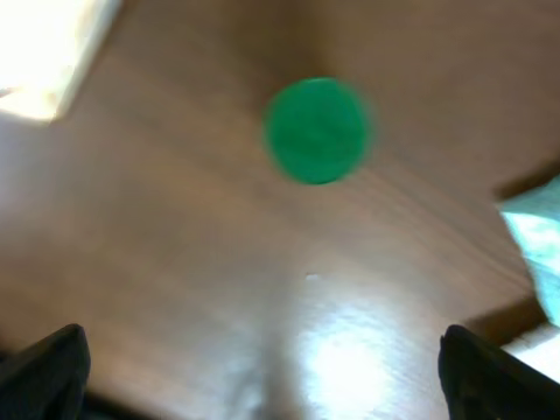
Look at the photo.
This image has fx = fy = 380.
Prompt: When you look at this photo, can you tell me which of the two, point (425, 39) or point (282, 131), is positioned farther away from the camera that took it?
Response: point (425, 39)

Prompt: Report the depth difference of point (264, 368) with respect to point (505, 23).
Response: about 7.3 cm

Prompt: How far off is point (159, 135) from whoever took this picture?
Response: about 30.8 cm

